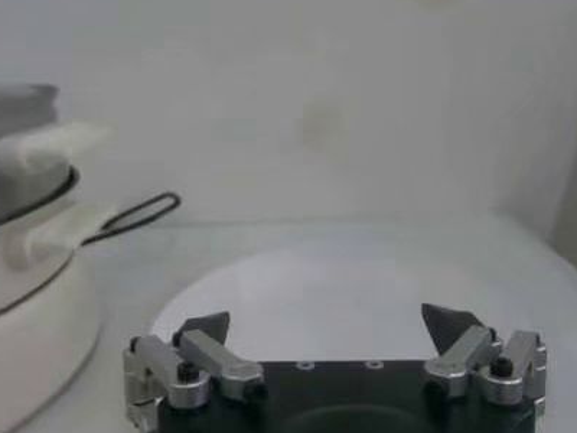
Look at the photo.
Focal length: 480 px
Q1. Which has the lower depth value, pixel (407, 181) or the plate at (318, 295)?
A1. the plate at (318, 295)

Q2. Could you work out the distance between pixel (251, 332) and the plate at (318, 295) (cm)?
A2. around 8.7 centimetres

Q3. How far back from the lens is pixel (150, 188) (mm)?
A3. around 683 millimetres

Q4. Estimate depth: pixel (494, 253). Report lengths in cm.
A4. around 57.8 centimetres

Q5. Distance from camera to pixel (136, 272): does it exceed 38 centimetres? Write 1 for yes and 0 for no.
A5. 1

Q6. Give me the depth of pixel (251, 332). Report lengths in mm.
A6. around 427 millimetres

